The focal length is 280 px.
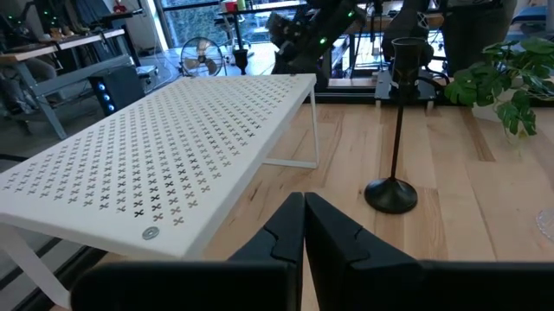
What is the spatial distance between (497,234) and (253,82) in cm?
36.6

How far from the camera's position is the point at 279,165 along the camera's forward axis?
0.507m

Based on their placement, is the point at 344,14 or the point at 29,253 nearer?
the point at 29,253

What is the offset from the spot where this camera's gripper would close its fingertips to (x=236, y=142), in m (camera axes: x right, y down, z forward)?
(-0.049, -0.033, 0.148)

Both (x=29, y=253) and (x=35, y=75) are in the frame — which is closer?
(x=29, y=253)

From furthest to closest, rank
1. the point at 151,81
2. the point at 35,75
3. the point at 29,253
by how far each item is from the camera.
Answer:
the point at 151,81
the point at 35,75
the point at 29,253

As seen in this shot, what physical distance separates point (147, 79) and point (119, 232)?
4.221 metres

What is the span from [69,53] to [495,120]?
4.099 meters

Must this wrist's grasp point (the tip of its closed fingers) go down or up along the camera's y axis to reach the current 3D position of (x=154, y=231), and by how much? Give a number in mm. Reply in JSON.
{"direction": "down", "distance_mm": 26}

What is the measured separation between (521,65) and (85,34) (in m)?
4.230

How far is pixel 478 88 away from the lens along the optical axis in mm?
495

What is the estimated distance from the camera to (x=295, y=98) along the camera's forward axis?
33.2 cm

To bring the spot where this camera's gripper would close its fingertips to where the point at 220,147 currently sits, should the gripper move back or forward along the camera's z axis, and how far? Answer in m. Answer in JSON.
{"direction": "forward", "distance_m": 0.143}

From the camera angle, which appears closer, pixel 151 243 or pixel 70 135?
pixel 151 243

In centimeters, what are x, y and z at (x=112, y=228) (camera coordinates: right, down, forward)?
(-10.6, 4.5, 17.8)

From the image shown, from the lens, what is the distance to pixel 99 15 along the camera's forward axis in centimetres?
354.1

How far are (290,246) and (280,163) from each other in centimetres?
44.6

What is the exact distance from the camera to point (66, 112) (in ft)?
11.793

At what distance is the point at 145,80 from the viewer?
3.857m

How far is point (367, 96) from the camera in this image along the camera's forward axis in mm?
686

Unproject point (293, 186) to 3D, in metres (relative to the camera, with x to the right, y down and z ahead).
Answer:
(0.024, 0.045, 0.452)

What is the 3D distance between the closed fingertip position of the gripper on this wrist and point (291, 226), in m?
0.035

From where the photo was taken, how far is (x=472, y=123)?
0.551 m

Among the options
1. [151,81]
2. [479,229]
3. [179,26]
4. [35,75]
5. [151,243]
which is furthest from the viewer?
[179,26]

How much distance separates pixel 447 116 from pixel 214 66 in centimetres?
352.9

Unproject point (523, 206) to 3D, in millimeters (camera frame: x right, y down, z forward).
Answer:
(315, 62, 357)

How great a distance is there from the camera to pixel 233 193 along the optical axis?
200 mm
